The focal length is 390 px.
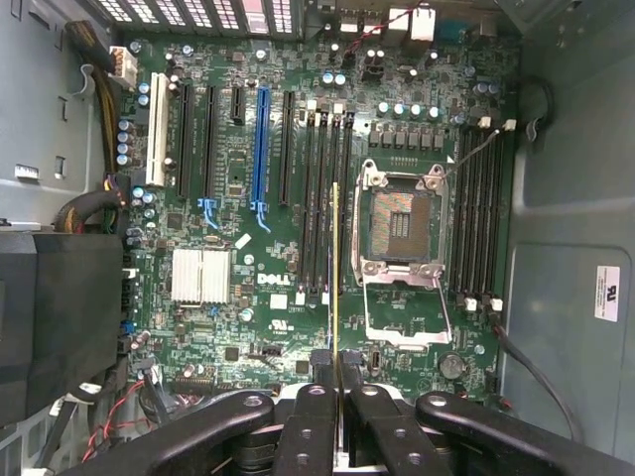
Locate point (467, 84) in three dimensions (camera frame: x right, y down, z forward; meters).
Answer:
(0.124, -0.130, 0.319)

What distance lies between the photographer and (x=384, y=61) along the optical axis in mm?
316

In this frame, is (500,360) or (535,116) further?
(500,360)

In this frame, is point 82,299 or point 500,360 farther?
point 500,360

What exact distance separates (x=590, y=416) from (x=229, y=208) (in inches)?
11.03

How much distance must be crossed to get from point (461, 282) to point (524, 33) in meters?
0.19

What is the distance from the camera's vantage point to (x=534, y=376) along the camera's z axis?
0.26 meters

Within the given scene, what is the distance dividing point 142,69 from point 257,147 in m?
0.11

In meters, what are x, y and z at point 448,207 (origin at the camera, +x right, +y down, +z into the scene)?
(0.109, -0.029, 0.321)

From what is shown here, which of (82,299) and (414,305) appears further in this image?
(414,305)

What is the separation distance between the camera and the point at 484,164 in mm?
320

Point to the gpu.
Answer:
[336, 269]

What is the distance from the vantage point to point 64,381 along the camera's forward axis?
23.3 centimetres

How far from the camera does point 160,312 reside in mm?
319

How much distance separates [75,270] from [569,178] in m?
0.32

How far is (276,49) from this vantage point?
0.31 meters

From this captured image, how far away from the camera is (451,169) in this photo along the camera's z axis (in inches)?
12.59

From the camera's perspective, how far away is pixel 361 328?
323 mm
